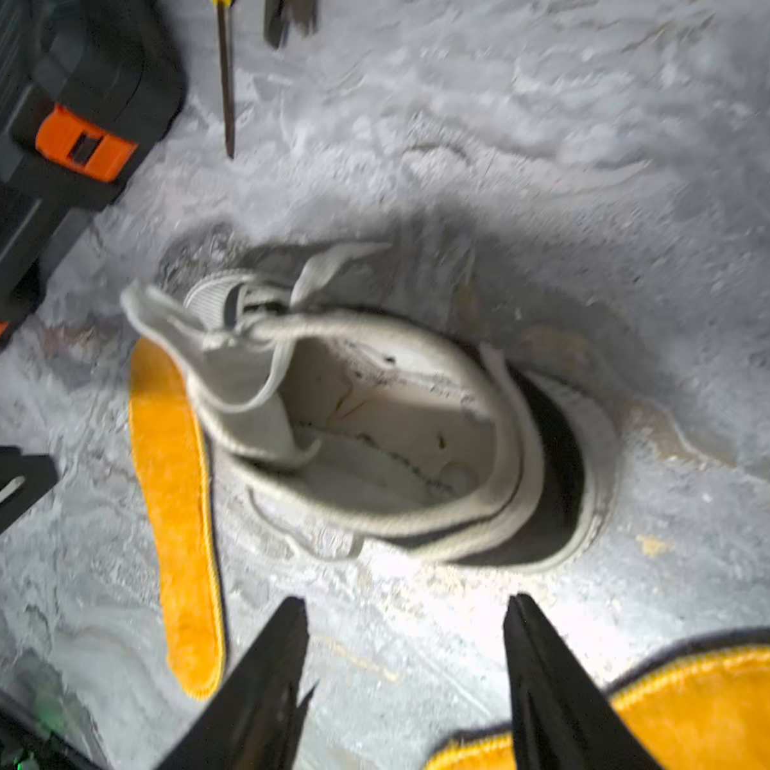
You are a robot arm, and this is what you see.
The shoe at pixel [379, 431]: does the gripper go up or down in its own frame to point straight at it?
In the gripper's own frame, the vertical direction toward the shoe at pixel [379, 431] is down.
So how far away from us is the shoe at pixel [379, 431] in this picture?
The shoe at pixel [379, 431] sits about 21.6 cm away.
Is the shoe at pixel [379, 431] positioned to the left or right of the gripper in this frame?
Looks like left.
